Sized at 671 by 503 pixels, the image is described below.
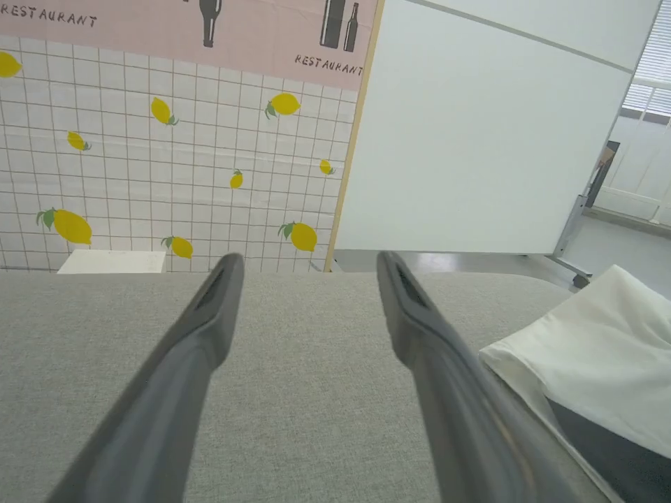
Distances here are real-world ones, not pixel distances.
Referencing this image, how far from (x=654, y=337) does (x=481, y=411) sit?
33.8cm

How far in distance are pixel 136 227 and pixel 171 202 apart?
0.114 metres

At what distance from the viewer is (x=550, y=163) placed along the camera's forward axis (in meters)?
1.421

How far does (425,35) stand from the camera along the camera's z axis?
1.029 m

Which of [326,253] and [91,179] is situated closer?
[91,179]

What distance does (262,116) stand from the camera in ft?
2.685

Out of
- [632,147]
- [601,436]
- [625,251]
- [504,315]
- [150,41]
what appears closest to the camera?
[601,436]

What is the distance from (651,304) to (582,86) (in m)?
1.339

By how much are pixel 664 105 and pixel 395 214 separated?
2806 mm

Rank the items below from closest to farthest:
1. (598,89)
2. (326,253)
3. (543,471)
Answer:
(543,471) < (326,253) < (598,89)

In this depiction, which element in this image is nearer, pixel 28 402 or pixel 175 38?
pixel 28 402

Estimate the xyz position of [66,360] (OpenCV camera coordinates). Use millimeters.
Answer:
(-225, 92, 264)

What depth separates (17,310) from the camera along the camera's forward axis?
0.305 metres

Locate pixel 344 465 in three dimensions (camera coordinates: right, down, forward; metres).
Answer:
(0.005, 0.147, 0.241)

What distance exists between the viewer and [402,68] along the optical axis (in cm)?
104.9

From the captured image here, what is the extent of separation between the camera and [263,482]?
0.218 metres

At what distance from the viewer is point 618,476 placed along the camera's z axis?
0.274 m

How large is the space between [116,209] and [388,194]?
854 millimetres

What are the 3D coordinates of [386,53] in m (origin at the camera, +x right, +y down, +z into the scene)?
(0.147, -0.584, 1.011)

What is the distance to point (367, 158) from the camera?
1.143 m

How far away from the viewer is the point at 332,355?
0.336 metres

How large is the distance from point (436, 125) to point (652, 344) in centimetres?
100.2

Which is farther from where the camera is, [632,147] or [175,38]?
[632,147]
